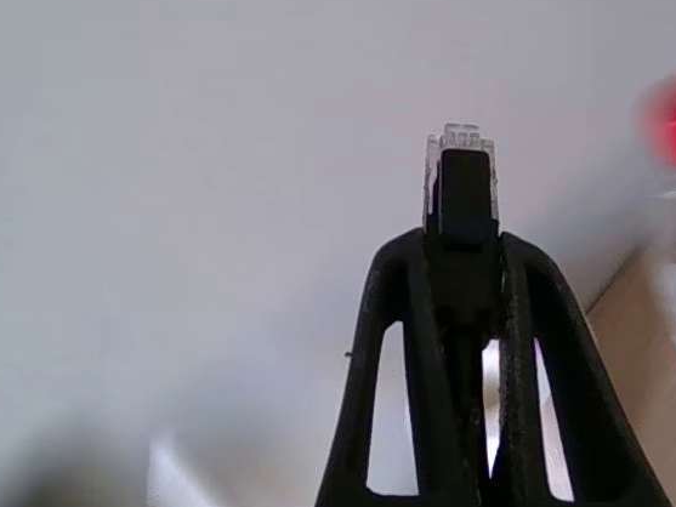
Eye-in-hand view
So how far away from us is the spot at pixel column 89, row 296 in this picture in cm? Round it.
Roughly 33 cm.

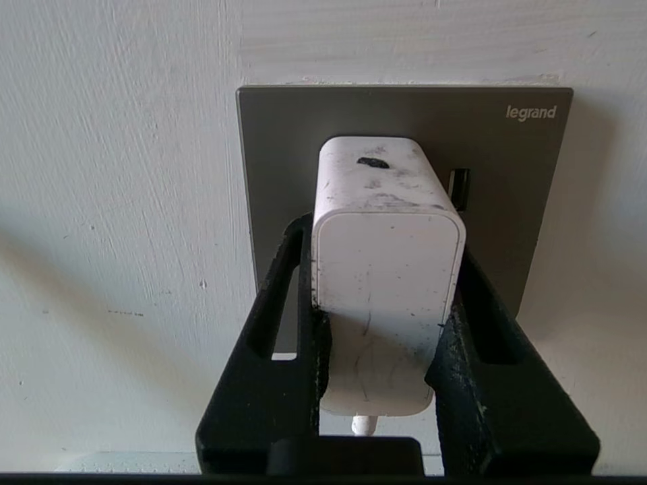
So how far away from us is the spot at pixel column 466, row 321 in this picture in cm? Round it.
Roughly 9 cm.

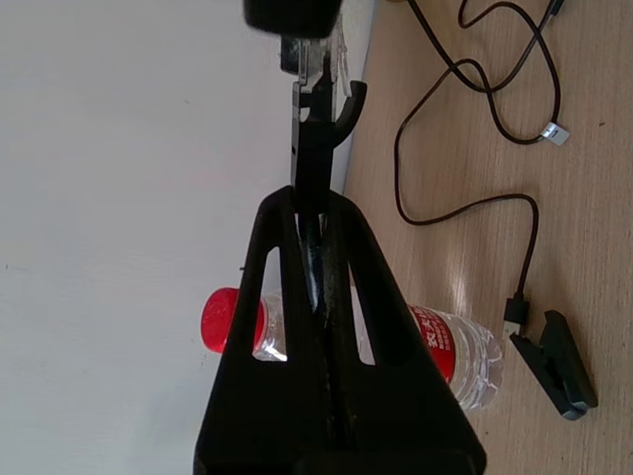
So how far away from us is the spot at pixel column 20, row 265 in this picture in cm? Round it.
Roughly 35 cm.

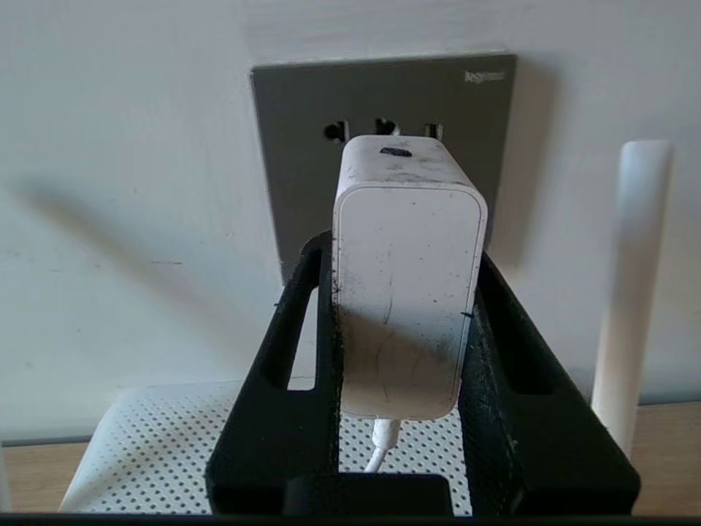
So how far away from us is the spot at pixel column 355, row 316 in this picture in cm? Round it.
Roughly 10 cm.

